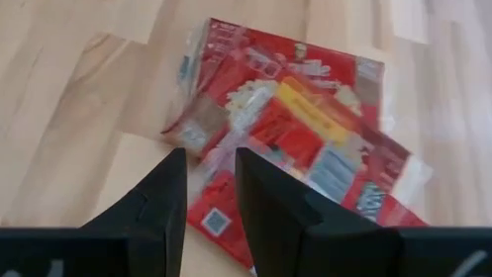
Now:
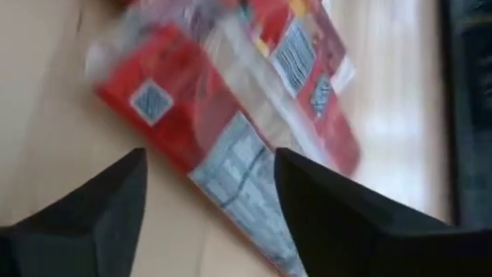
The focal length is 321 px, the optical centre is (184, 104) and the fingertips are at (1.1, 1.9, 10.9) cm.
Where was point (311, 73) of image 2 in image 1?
[353, 184]
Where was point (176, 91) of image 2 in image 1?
[230, 212]
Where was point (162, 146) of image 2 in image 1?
[229, 251]
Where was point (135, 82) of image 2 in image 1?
[205, 210]
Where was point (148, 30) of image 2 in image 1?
[210, 177]
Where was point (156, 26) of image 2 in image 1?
[214, 174]
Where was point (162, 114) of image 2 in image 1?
[223, 228]
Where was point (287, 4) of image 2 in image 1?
[317, 136]
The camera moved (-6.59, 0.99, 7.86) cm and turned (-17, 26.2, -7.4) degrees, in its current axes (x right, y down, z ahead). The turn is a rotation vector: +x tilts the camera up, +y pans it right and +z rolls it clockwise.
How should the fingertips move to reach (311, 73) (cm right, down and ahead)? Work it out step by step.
Match in image 1: (353, 184)
Lens distortion: small
With the camera's turn undone = (353, 184) rotated by (17, -26.2, 7.4) degrees = (186, 92)
Parallax in x = 186 - 311 = -125 px
Pixels from centre = 186 - 184 = 2 px
Depth = (focal length × move right - pixels from centre × move ahead) / parallax = (321 × (-6.59) - 2 × 7.86) / (-125) = (-2115.39 - 15.72) / (-125) = -2131.11 / (-125) = 17.0 cm
Right of the camera = (x - centre x) × depth / focal length = (311 - 184) × 17.0 / 321 = 6.7 cm
Down from the camera = (y - centre y) × depth / focal length = (73 - 104) × 17.0 / 321 = -1.6 cm
Offset = (right, down, depth) - fingertips = (6.7, -1.6, 17.0) - (1.1, 1.9, 10.9) = (5.6, -3.5, 6.1) cm
Between the fingers? no
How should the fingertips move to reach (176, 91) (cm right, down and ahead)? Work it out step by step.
Match in image 1: (230, 212)
Lens distortion: small
With the camera's turn undone = (230, 212) rotated by (17, -26.2, 7.4) degrees = (72, 109)
Parallax in x = 72 - 176 = -104 px
Pixels from centre = 72 - 184 = -112 px
Depth = (focal length × move right - pixels from centre × move ahead) / parallax = (321 × (-6.59) - (-112) × 7.86) / (-104) = (-2115.39 - (-880.32)) / (-104) = -1235.07 / (-104) = 11.9 cm
Right of the camera = (x - centre x) × depth / focal length = (176 - 184) × 11.9 / 321 = -0.3 cm
Down from the camera = (y - centre y) × depth / focal length = (91 - 104) × 11.9 / 321 = -0.5 cm
Offset = (right, down, depth) - fingertips = (-0.3, -0.5, 11.9) - (1.1, 1.9, 10.9) = (-1.4, -2.4, 1.0) cm
Between the fingers? no
